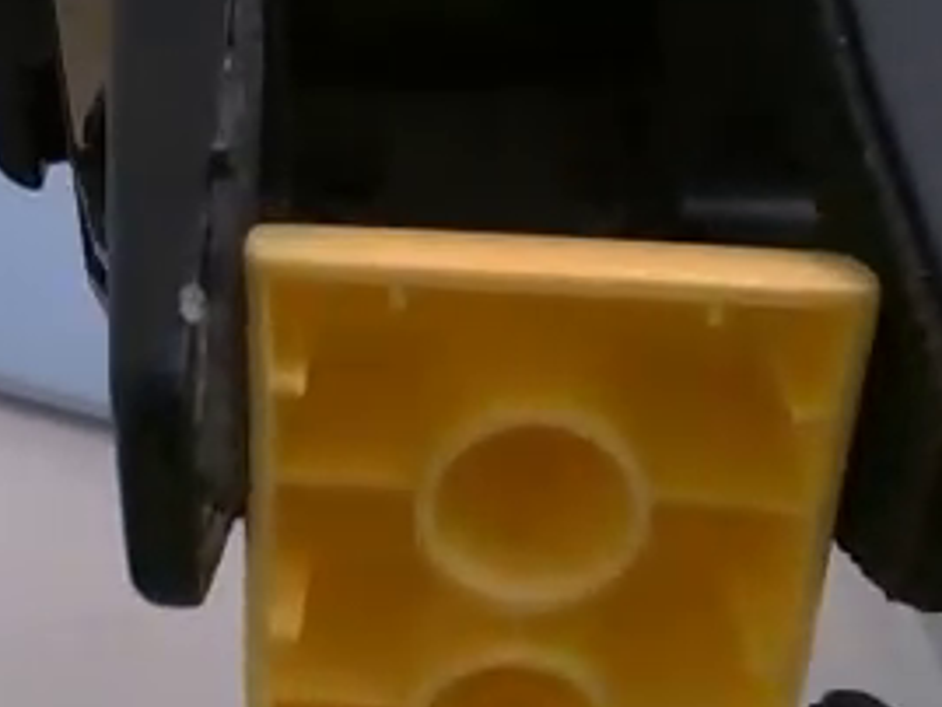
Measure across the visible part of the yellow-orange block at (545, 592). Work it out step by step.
True span ≈ 3.1 cm
Edges: (251, 575), (813, 609)
Span in the image = √((813 − 251)² + (609 − 575)²) = 563 px
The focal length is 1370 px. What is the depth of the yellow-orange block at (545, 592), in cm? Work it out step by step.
Depth = focal length × true span / span in the image = 1370 × 3.1 / 563 = 7.5 cm
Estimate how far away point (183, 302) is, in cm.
6.3
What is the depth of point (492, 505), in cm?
7.5
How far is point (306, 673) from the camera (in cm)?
7.9
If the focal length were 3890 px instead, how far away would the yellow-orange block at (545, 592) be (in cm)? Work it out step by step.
Depth = focal length × true span / span in the image = 3890 × 3.1 / 563 = 21.4 cm
